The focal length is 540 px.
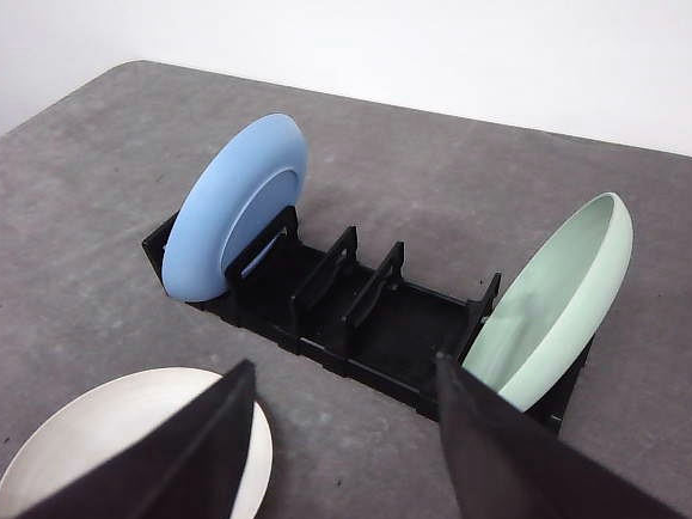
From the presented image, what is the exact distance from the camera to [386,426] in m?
0.45

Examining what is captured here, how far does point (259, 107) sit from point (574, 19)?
1.501ft

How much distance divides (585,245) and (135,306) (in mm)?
437

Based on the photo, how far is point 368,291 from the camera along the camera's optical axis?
18.55 inches

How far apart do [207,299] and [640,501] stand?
1.528 feet

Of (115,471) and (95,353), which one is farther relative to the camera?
(95,353)

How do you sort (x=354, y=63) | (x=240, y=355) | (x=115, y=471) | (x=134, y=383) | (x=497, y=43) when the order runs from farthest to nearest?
1. (x=354, y=63)
2. (x=497, y=43)
3. (x=240, y=355)
4. (x=134, y=383)
5. (x=115, y=471)

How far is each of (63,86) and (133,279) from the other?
806 millimetres

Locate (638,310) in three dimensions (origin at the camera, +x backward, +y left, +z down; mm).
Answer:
(-505, -271, 47)

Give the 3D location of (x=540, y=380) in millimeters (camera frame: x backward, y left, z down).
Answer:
(-307, -110, 68)

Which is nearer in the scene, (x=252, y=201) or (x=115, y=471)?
(x=115, y=471)

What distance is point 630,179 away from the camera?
63.1cm

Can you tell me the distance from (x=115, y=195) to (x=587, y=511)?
0.73m

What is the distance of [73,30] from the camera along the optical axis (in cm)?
104.1

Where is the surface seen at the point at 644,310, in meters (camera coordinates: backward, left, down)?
(-0.504, -0.276, 0.047)

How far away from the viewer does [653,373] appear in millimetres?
458

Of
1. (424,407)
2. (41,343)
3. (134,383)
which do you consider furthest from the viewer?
(41,343)

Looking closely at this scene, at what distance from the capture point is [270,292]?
1.800 feet

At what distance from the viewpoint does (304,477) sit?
16.82 inches

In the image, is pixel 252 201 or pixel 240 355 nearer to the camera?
pixel 252 201

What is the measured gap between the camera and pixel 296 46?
82.1 centimetres

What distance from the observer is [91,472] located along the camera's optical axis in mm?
79

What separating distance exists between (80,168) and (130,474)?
2.590 feet
